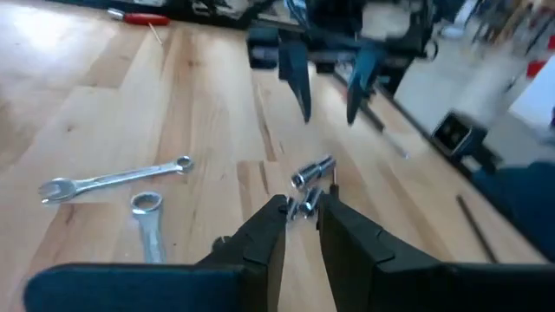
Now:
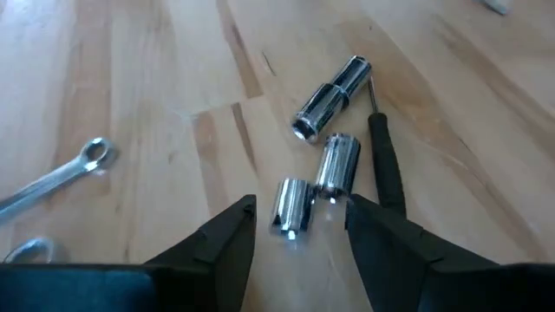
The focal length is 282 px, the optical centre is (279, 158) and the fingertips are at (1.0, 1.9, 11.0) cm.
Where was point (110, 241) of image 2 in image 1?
[186, 206]
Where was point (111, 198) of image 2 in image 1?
[187, 187]
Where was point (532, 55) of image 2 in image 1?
[416, 181]
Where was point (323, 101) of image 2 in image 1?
[309, 170]
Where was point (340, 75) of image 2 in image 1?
[320, 162]
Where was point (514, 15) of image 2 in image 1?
[412, 160]
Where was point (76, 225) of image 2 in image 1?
[168, 194]
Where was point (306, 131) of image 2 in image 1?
[298, 182]
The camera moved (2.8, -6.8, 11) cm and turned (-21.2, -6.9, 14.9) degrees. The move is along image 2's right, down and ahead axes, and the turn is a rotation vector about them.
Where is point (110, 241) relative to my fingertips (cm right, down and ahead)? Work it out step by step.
Match in image 1: (186, 206)
Lens distortion: small
With the camera's turn undone = (186, 206) rotated by (21.2, 6.9, -14.9) degrees = (224, 119)
Parallax in y = 119 - 241 = -122 px
Pixels from centre = 119 - 158 = -39 px
Depth = (focal length * move down - pixels from centre * move ahead) / parallax = (282 * (-6.8) - (-39) * 11) / (-122) = (-1917.6 - (-429)) / (-122) = -1488.6 / (-122) = 12.2 cm
Right of the camera = (x - centre x) * depth / focal length = (110 - 279) * 12.2 / 282 = -7.3 cm
Down from the camera = (y - centre y) * depth / focal length = (241 - 158) * 12.2 / 282 = 3.6 cm
From the fingertips = (right, down, depth) - fingertips = (-7.3, 3.6, 12.2) - (1.0, 1.9, 11.0) = (-8.3, 1.7, 1.2) cm
Would closing now pinch that exact spot? no
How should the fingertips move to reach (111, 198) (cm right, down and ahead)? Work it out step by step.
Match in image 1: (187, 187)
Lens distortion: small
With the camera's turn undone = (187, 187) rotated by (21.2, 6.9, -14.9) degrees = (219, 101)
Parallax in x = 219 - 111 = 108 px
Pixels from centre = 219 - 279 = -60 px
Depth = (focal length * move right - pixels from centre * move ahead) / parallax = (282 * 2.8 - (-60) * 11) / 108 = (789.6 - (-660)) / 108 = 1449.6 / 108 = 13.4 cm
Right of the camera = (x - centre x) * depth / focal length = (111 - 279) * 13.4 / 282 = -8.0 cm
Down from the camera = (y - centre y) * depth / focal length = (198 - 158) * 13.4 / 282 = 1.9 cm
From the fingertips = (right, down, depth) - fingertips = (-8.0, 1.9, 13.4) - (1.0, 1.9, 11.0) = (-9.0, 0.0, 2.4) cm
Would closing now pinch that exact spot? no
